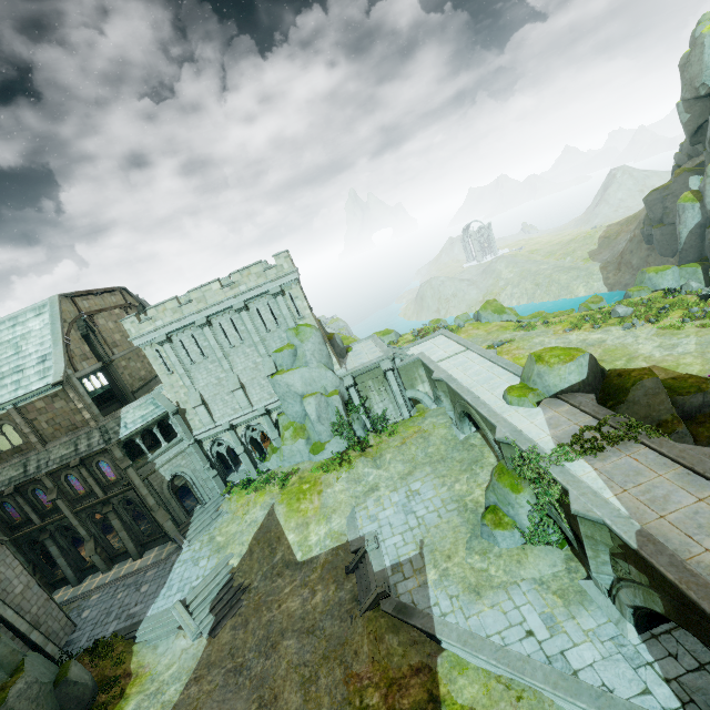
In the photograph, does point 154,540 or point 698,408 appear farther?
point 154,540

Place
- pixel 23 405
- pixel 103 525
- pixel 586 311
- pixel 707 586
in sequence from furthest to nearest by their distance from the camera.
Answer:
pixel 586 311 → pixel 103 525 → pixel 23 405 → pixel 707 586

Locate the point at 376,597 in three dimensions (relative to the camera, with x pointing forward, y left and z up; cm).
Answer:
(1706, -104, -1165)

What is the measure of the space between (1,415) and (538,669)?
3508 cm

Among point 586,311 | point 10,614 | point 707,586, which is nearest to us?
point 707,586

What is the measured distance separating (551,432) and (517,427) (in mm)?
1434

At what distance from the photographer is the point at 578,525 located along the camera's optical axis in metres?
13.5

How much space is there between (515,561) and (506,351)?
23.9m

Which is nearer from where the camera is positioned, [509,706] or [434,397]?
[509,706]

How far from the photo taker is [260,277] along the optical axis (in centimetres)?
2772

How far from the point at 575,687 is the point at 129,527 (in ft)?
96.4

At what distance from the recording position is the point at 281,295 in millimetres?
28188

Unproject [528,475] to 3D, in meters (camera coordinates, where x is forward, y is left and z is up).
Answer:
(15.61, -7.63, -5.29)

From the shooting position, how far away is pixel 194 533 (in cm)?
2786

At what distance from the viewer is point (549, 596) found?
47.2 ft

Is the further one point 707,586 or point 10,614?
point 10,614

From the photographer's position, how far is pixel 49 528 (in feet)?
87.6

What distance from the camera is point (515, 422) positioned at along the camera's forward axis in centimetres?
1762

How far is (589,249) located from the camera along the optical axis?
227 feet

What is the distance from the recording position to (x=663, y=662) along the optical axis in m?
11.4

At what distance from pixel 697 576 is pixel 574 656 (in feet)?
20.2

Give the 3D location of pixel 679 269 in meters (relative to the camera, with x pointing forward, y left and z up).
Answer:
(35.19, -32.16, 8.52)

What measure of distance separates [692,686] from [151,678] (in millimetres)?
23471
